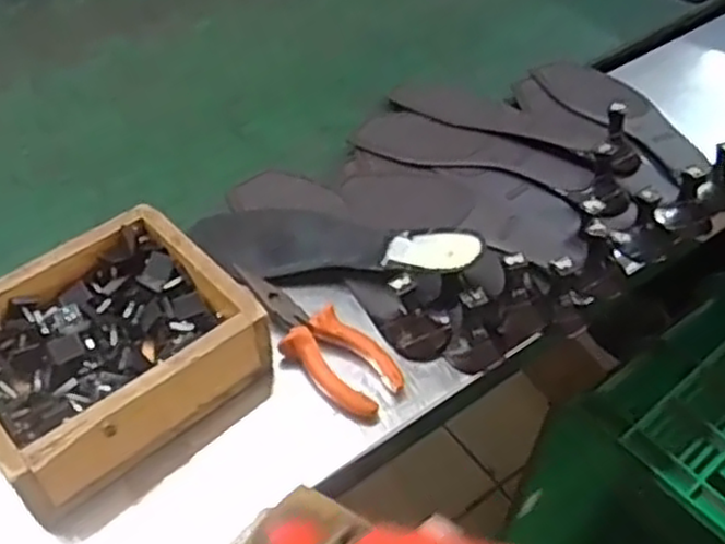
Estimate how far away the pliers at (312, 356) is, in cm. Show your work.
Edges: (232, 264), (378, 406)
Actual size parallel to the image plane ≈ 14.7 cm
Size in the image = √((378 − 232)² + (406 − 264)²) = 204 px
Focal length ≈ 770 px
Distance from the camera = focal length × actual size / size in the image = 770 × 14.7 / 204 = 55.5 cm
